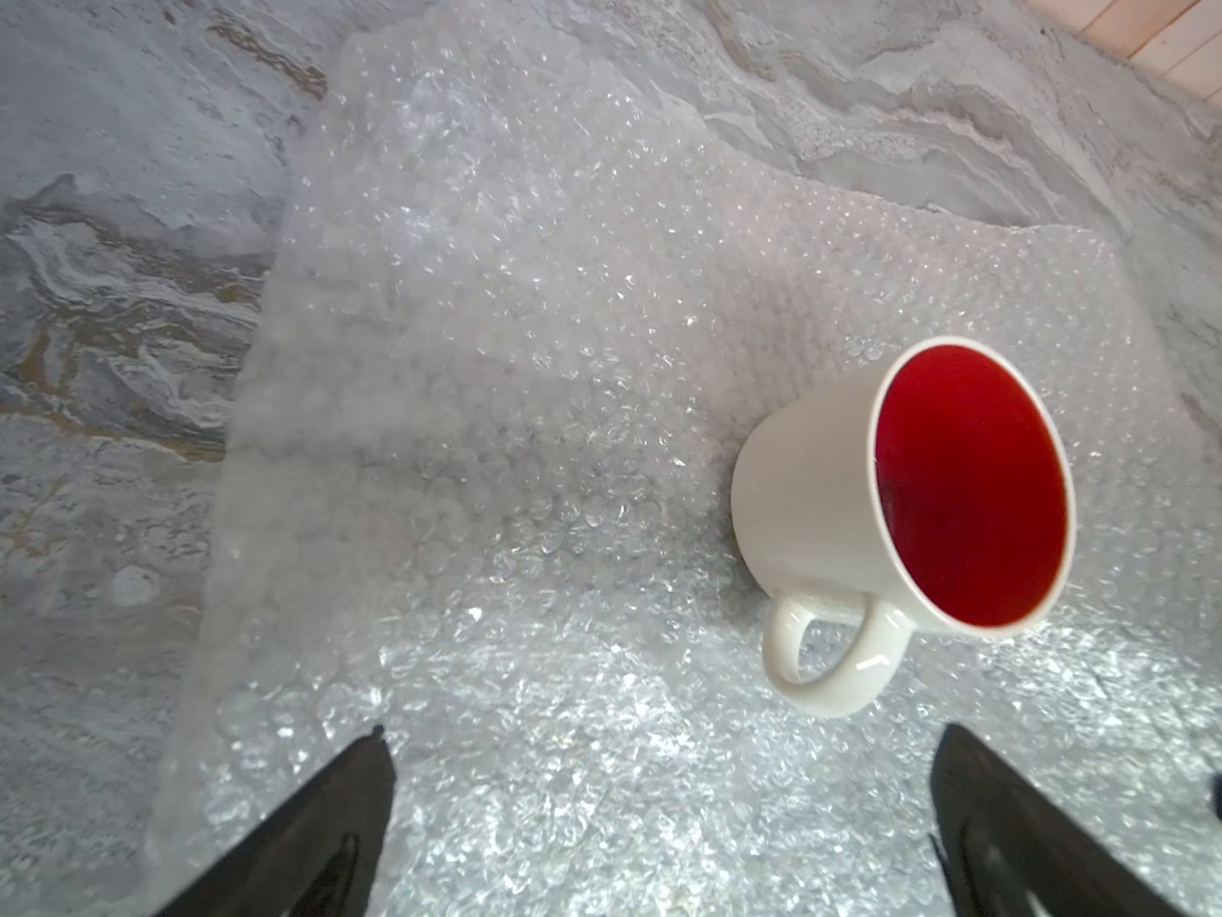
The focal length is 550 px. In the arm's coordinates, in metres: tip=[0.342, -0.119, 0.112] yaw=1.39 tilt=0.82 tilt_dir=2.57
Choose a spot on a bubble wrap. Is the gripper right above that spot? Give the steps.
Bubble wrap: at (555, 294)
Where the gripper would land: (548, 679)
Offset right in the image ≈ -0.005 m
Offset up in the image ≈ 0.130 m
Image right, in the arm's axes = (cos(yaw), sin(yaw)) = (cos(1.39), sin(1.39)) = (0.180, 0.984)
Image up, in the arm's axes = (-sin(yaw), cos(yaw)) = (-0.984, 0.180)
Move = offset right · image right + offset up · image up = -0.005 · (0.180, 0.984) + 0.130 · (-0.984, 0.180) = (-0.129, 0.018) m
Target = tip + move = (0.342, -0.119) + (-0.129, 0.018) = (0.213, -0.101) m
Length of the move = √((-0.129)² + 0.018²) = 0.130 m
Lined up (within 0.02 m)? 0.130 ≥ 0.02, so no
